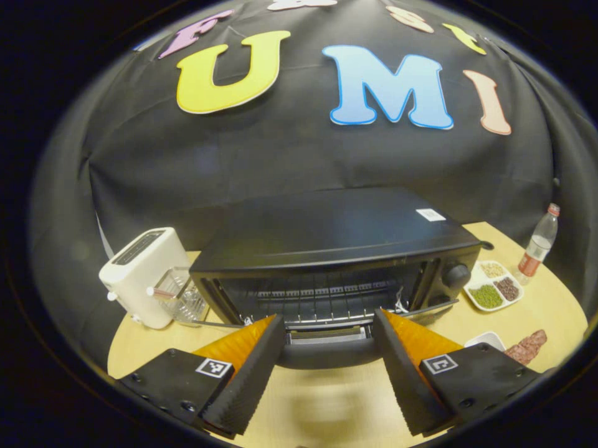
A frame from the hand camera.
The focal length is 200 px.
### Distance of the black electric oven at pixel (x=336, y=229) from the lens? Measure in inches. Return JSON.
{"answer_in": 9.1}

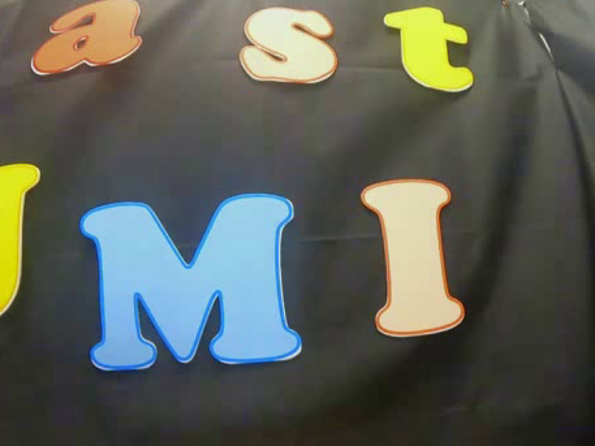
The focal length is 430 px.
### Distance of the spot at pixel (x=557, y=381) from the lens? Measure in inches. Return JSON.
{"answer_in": 24.8}

